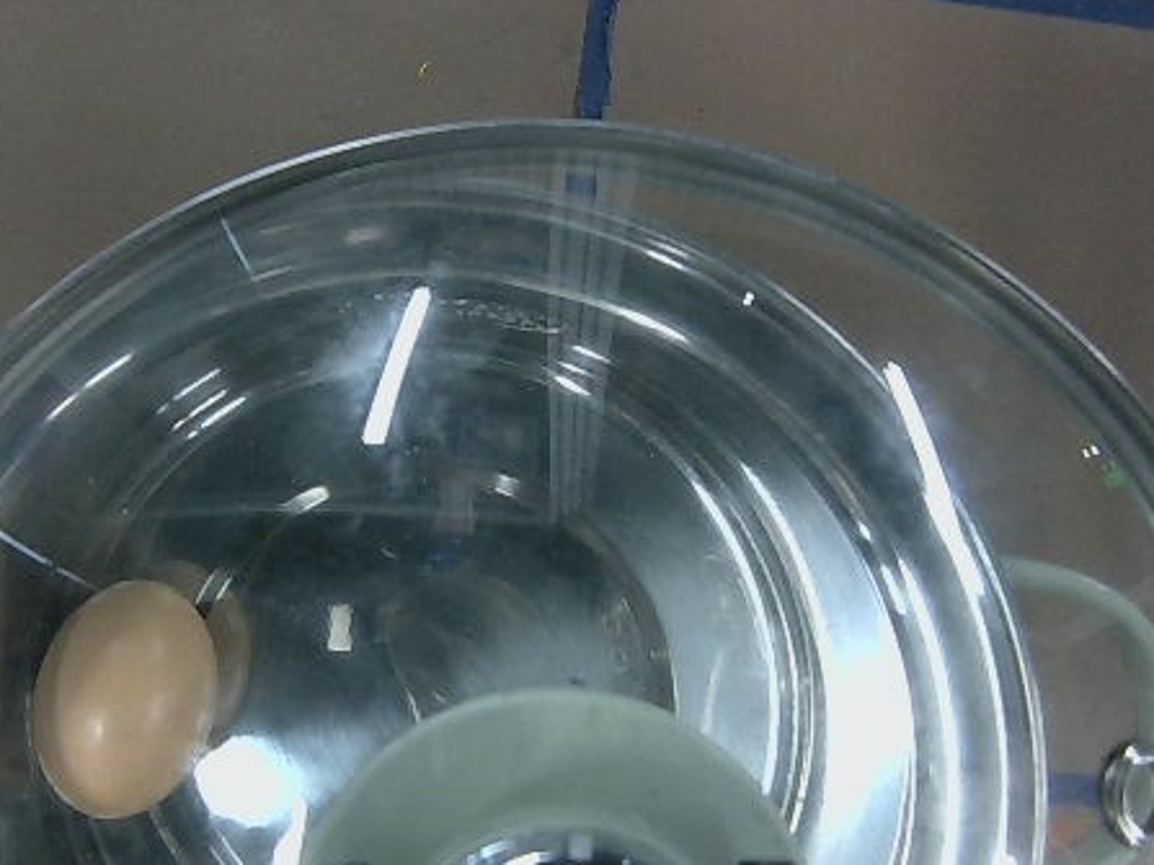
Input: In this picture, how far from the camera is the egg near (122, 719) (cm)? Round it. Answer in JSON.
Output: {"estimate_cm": 28}
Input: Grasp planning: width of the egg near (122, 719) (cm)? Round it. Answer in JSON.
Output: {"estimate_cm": 4}
